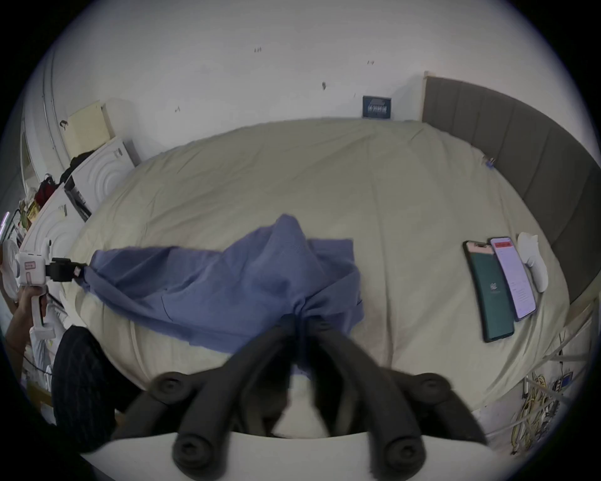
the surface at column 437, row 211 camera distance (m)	0.259
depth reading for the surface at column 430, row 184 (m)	0.306
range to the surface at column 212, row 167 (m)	0.479
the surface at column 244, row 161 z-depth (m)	0.466
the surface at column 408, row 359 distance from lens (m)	0.136
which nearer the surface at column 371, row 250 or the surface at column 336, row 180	surface at column 371, row 250
